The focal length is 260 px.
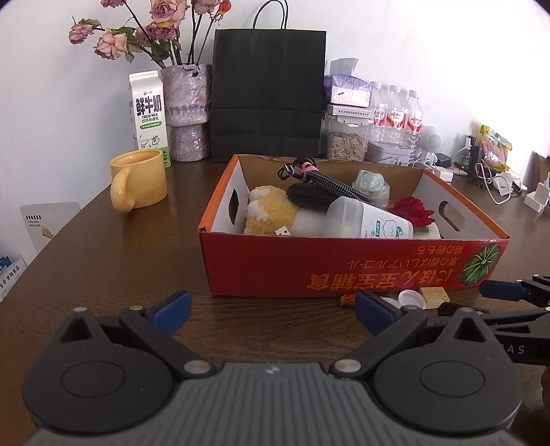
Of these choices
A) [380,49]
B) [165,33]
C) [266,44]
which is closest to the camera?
[165,33]

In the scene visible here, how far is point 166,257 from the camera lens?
0.907ft

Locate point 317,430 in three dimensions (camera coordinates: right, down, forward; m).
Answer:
(0.009, 0.040, 0.038)

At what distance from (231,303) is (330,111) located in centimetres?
46.8

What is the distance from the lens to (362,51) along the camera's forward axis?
0.548 metres

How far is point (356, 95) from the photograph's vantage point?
0.502 m

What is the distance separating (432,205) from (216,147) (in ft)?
1.567

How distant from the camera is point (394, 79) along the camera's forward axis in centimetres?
58.5

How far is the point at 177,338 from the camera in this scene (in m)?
0.186

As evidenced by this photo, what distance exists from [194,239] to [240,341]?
160 mm

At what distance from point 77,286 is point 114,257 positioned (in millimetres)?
63

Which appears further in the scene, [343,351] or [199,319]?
[199,319]

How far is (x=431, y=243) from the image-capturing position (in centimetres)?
19.4

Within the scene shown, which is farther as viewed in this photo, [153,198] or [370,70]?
[370,70]

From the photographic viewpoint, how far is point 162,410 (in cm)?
4.1

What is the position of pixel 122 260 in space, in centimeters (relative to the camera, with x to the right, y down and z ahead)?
(-17.8, 3.8, 26.7)

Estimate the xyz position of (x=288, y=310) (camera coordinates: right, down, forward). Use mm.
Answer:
(13, 72, 219)

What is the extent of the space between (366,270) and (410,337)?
5.55 inches

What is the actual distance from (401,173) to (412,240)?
0.830ft

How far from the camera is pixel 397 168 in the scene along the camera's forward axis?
392 mm

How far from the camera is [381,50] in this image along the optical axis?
54.4cm

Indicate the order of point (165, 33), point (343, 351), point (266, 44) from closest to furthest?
1. point (343, 351)
2. point (165, 33)
3. point (266, 44)
